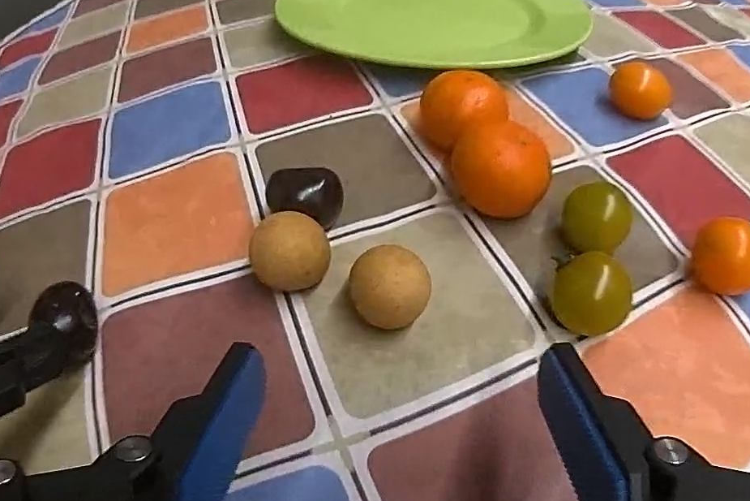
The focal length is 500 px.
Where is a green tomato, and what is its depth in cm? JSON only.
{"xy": [589, 300], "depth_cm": 14.8}
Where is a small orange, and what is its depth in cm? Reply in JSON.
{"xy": [499, 165], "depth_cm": 17.9}
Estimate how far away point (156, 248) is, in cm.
18.4
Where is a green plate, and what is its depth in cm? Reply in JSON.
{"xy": [418, 11], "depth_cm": 34.0}
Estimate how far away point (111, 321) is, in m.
0.159
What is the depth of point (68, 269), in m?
0.175
